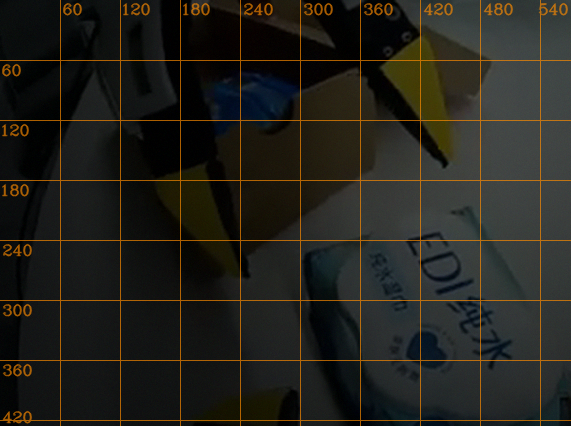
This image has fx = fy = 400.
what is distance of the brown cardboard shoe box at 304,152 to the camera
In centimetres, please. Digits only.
25.6
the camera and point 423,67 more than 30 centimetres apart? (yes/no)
No.
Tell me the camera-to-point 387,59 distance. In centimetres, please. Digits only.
12.9
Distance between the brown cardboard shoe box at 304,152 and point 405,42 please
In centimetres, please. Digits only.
13.4
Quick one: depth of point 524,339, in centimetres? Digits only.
12.4
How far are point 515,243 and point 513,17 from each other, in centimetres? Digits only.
48.1
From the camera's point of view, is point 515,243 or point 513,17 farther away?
point 513,17
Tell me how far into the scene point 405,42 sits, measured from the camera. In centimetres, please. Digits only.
12.7
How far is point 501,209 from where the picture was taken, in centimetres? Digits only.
25.3
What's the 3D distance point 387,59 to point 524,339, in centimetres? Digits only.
11.6
